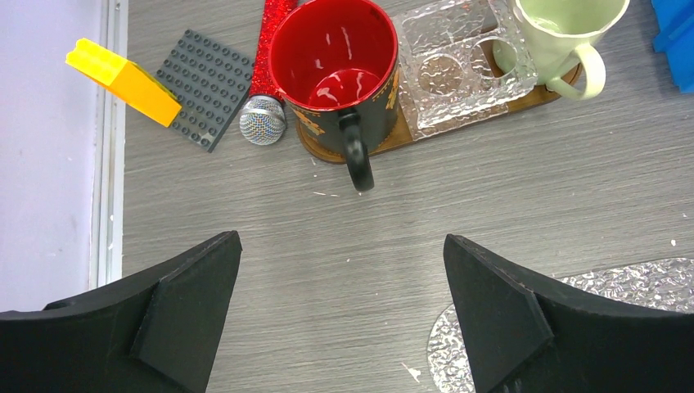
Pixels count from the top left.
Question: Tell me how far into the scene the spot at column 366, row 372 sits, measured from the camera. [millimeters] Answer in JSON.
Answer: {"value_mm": 350}

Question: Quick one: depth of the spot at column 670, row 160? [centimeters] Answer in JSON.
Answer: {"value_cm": 35.1}

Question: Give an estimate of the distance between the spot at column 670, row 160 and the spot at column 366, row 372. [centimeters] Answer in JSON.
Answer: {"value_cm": 37.1}

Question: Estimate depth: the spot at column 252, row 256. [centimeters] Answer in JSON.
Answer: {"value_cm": 39.3}

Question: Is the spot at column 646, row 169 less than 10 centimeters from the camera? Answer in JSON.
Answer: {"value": false}

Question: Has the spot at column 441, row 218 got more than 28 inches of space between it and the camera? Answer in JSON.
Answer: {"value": false}

